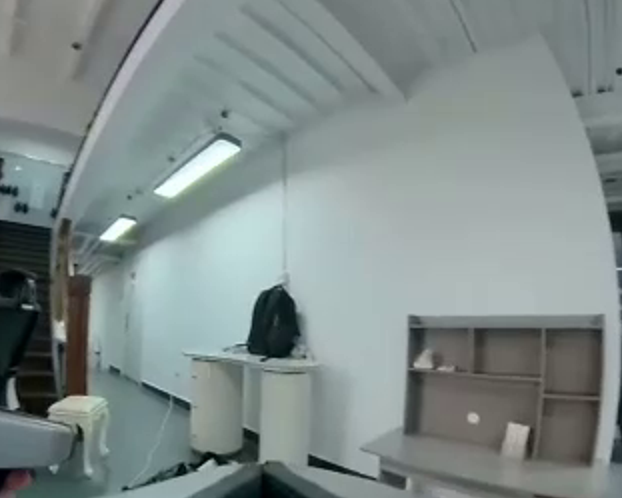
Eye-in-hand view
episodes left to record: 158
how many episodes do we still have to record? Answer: 158 episodes
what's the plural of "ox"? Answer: Oxen
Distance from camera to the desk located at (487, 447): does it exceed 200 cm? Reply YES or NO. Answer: NO
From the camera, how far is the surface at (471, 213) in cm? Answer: 153 cm
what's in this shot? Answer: A wide-angle view of a white-walled room with a backpack on a white desk, a grey desk with a shelf hutch, a cream stool and ceiling lights along a corridor.
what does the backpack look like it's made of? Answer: Some kind of fabric
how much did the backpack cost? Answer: Can't tell its price from a photo.
